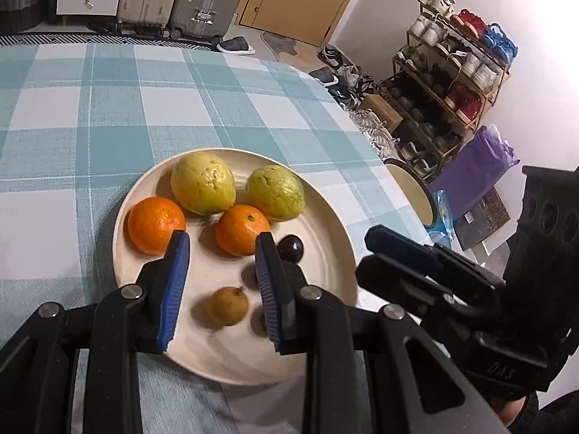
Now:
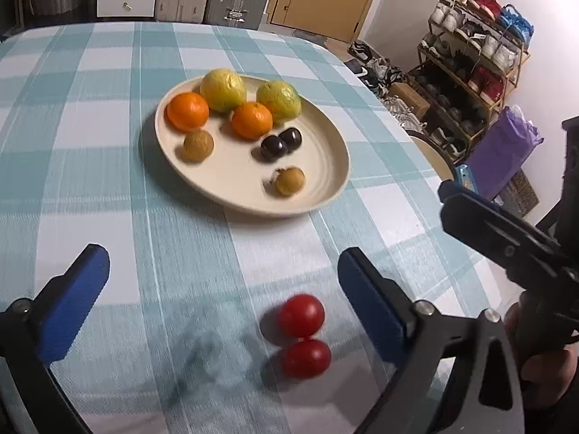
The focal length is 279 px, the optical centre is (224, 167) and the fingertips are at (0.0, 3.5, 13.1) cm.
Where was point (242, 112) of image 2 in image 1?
[230, 225]
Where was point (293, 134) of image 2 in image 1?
[294, 245]
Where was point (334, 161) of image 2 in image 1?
[338, 263]
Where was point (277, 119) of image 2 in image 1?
[273, 222]
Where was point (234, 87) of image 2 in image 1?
[220, 184]
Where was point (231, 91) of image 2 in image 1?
[216, 192]
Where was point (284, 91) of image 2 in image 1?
[286, 189]
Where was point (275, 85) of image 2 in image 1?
[274, 179]
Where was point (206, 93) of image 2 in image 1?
[180, 190]
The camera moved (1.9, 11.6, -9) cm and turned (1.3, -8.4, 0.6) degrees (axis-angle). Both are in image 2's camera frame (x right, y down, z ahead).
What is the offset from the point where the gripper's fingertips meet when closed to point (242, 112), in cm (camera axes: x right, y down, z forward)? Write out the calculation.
In image 1: (230, 225)
Lens distortion: small
Without the rotation = (230, 225) rotated by (-1.3, 8.4, -0.6) degrees = (272, 232)
Shift in y = 232 - 112 = 120 px
Pixels from centre = 232 - 167 = 65 px
Depth = (focal length × move down - pixels from centre × move ahead) / shift = (279 × 11.6 - 65 × (-9)) / 120 = (3236.4 - (-585)) / 120 = 3821.4 / 120 = 31.8 cm
Right of the camera = (x - centre x) × depth / focal length = (242 - 224) × 31.8 / 279 = 2.1 cm
Down from the camera = (y - centre y) × depth / focal length = (112 - 167) × 31.8 / 279 = -6.3 cm
Offset = (right, down, depth) - fingertips = (2.1, -6.3, 31.8) - (0.0, 3.5, 13.1) = (2.1, -9.8, 18.7) cm
Would the fingertips close on that exact spot? no
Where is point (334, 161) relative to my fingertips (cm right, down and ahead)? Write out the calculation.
In image 1: (338, 263)
Lens distortion: too large to triangulate
Depth ≈ 32.4 cm
Right of the camera ≈ 13.6 cm
Down from the camera ≈ -0.8 cm
Offset = (right, down, depth) - fingertips = (13.6, -0.8, 32.4) - (0.0, 3.5, 13.1) = (13.6, -4.3, 19.3) cm
Would the fingertips close on that exact spot? no
